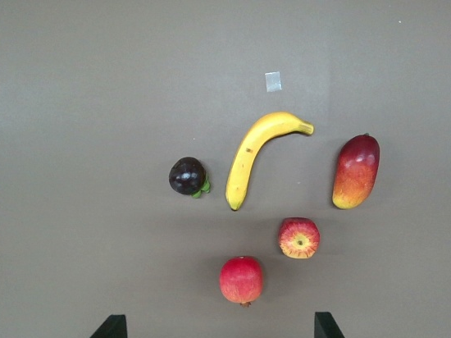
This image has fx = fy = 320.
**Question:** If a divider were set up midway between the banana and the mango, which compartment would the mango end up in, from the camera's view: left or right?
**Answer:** right

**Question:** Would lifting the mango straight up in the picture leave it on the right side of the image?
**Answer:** yes

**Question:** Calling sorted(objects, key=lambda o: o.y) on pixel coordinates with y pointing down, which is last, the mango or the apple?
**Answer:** the apple

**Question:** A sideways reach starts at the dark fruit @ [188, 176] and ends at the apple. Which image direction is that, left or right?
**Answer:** right

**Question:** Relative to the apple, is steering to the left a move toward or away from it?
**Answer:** away from

